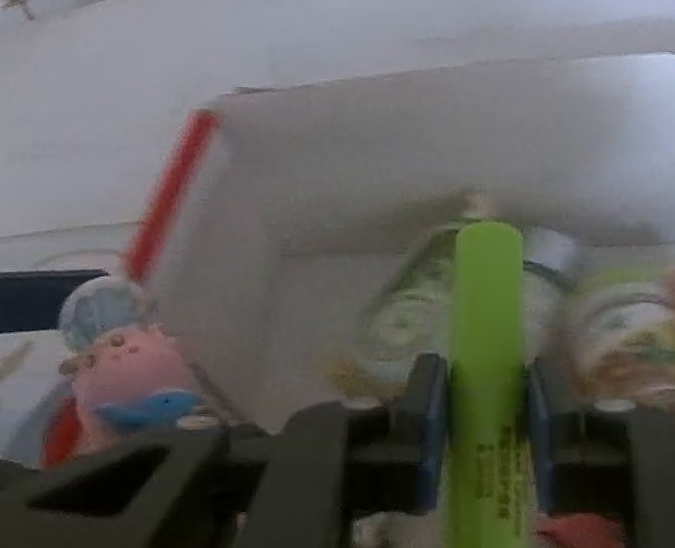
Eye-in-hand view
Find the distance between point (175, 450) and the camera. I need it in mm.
91 millimeters or so.
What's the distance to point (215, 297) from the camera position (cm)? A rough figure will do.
That's 33 centimeters.
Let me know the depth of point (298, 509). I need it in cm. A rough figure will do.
Looks like 8 centimeters.
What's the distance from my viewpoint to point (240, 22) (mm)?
About 581 millimeters from the camera.
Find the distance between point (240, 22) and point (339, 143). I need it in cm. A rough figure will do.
Estimated: 30 centimeters.
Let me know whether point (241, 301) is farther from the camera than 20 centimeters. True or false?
True.
